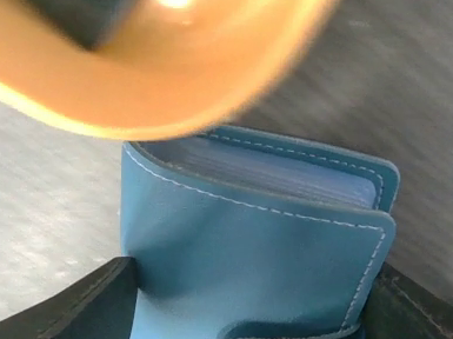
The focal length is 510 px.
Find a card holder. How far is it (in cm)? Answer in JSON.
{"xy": [257, 224], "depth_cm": 11.2}
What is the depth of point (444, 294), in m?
0.160
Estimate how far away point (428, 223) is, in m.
0.147
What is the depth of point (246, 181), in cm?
12.0
